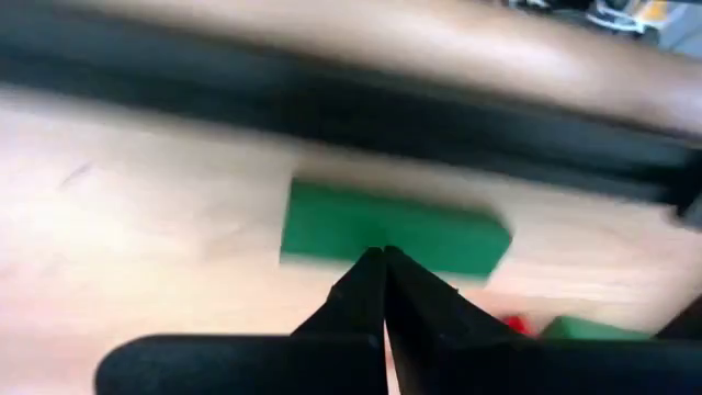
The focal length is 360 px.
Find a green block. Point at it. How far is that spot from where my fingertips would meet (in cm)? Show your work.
Where the fingertips would meet: pixel (386, 260), depth ~ 10.9 cm
Green block: pixel (342, 219), depth ~ 11.1 cm
Ahead = object depth - fingertip depth = 11.1 - 10.9 = 0.2 cm
Right of the fingertips ~ -1.3 cm
Down from the fingertips ~ -1.2 cm
Straight-line distance = sqrt(ahead**2 + right**2 + down**2) = sqrt(0.2**2 + (-1.3)**2 + (-1.2)**2) = 1.8 cm
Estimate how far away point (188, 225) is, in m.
0.119
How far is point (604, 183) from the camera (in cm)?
10.0
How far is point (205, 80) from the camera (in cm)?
7.5
